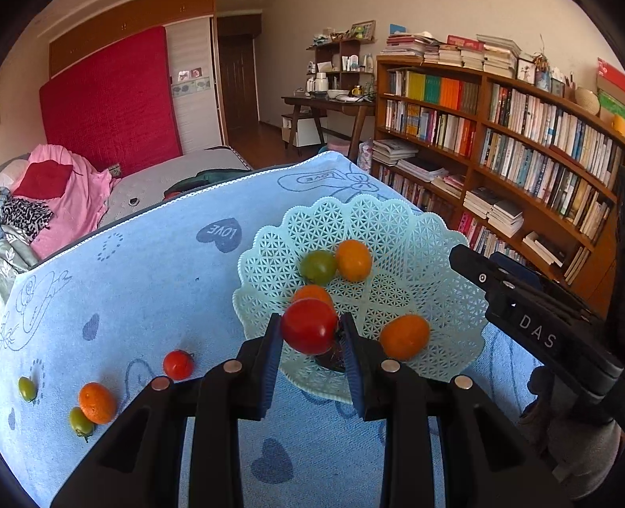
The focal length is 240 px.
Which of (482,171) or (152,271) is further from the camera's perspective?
(482,171)

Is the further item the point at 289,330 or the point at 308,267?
the point at 308,267

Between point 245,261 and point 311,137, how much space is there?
2.786 m

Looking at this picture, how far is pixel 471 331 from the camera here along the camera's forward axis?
0.152m

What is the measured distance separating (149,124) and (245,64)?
319.6cm

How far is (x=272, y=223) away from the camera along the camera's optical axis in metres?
0.323

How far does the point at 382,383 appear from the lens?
0.072 metres

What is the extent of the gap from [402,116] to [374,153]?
14.35 inches

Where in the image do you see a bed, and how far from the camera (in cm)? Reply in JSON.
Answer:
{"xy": [155, 176], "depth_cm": 148.0}

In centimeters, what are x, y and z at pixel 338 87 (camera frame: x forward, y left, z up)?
(184.6, -24.1, 151.4)

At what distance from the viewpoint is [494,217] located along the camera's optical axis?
1.011 meters

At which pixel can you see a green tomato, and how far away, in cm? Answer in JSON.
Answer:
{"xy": [317, 267], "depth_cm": 22.6}

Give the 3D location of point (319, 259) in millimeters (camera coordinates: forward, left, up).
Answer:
(230, -7, -5)

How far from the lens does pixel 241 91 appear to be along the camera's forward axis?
4206mm

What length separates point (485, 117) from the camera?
86.5cm

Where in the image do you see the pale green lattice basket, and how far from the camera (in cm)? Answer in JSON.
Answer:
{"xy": [441, 250], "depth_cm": 22.5}

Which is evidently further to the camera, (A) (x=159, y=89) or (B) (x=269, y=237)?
(A) (x=159, y=89)

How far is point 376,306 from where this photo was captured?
222 millimetres

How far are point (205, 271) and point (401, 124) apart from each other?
165.3 cm

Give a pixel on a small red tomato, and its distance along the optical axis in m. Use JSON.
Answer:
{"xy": [178, 364], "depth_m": 0.161}

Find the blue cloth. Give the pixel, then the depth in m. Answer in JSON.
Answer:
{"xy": [154, 281], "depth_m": 0.251}

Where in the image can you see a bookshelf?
[512,145]

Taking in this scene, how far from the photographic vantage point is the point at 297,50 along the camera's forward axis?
8.110 feet
